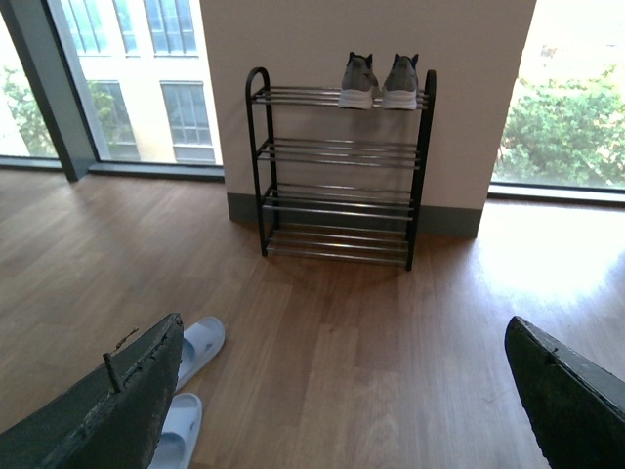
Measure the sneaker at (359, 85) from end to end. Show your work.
Physical size: about 12.2 cm
Opposite edges: (355, 108), (365, 58)
Size in pixels = sqrt((365 - 355)^2 + (108 - 58)^2) = 51 px
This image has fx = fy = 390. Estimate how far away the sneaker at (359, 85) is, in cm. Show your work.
Distance = focal length * physical size / size in pixels = 390 * 12.2 / 51 = 93.3 cm
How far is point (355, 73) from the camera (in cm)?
95.8
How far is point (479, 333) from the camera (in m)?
0.924
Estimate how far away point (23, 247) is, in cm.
122.7
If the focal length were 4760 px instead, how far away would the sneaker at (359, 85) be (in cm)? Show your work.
Distance = focal length * physical size / size in pixels = 4760 * 12.2 / 51 = 1138.7 cm
